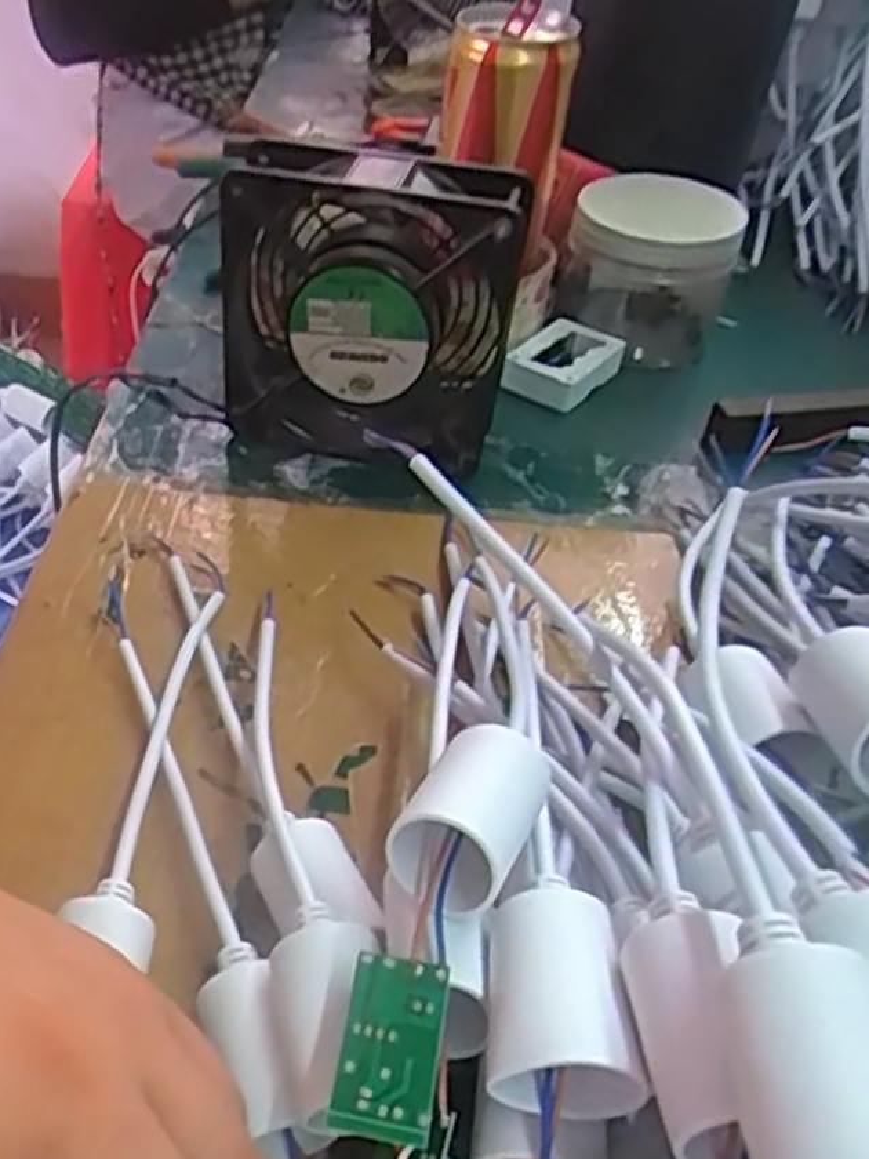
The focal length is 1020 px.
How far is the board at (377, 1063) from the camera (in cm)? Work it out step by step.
Edge pixels: (407, 959), (374, 1141)
True span ≈ 3.9 cm
Span in the image = √((407 - 374)² + (1141 - 959)²) = 185 px
Depth = focal length × true span / span in the image = 1020 × 3.9 / 185 = 21.5 cm
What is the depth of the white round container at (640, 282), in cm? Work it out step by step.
Edge pixels: (681, 176), (629, 361)
True span ≈ 10.1 cm
Span in the image = √((681 - 629)² + (361 - 176)²) = 192 px
Depth = focal length × true span / span in the image = 1020 × 10.1 / 192 = 53.7 cm
